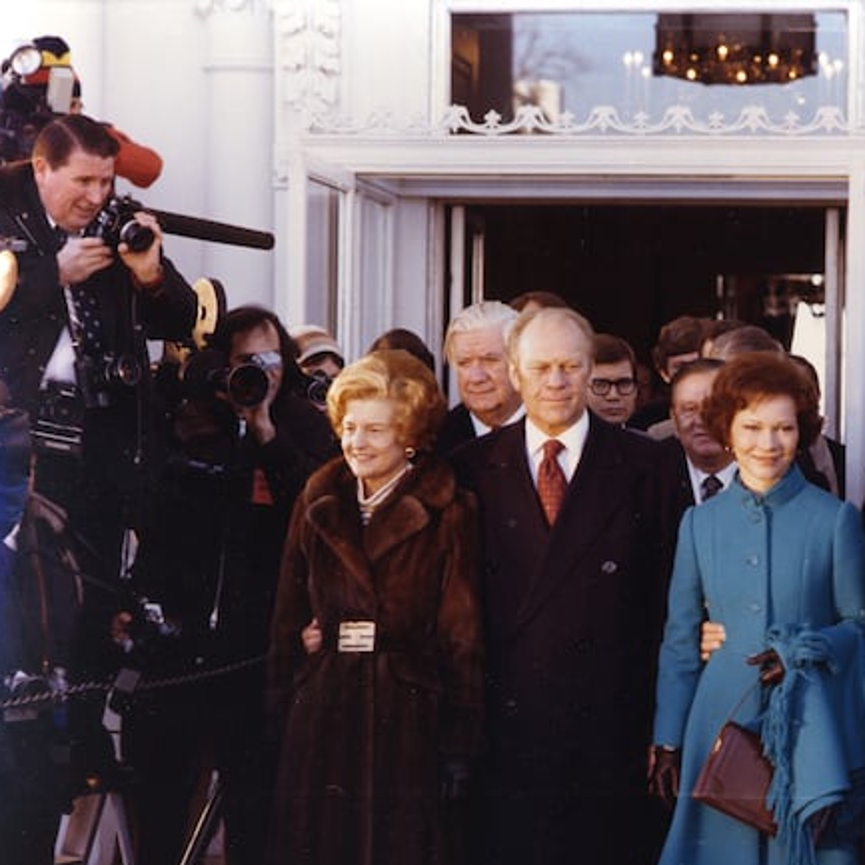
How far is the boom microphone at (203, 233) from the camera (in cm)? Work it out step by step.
Opposite edges: (156, 220), (275, 243)
Actual span across the line of sight ≈ 34.5 cm
Span in pixels = sqrt((275 - 156)^2 + (243 - 220)^2) = 121 px
Focal length ≈ 2320 px
Distance from the camera = focal length * actual span / span in pixels = 2320 * 34.5 / 121 = 661.5 cm
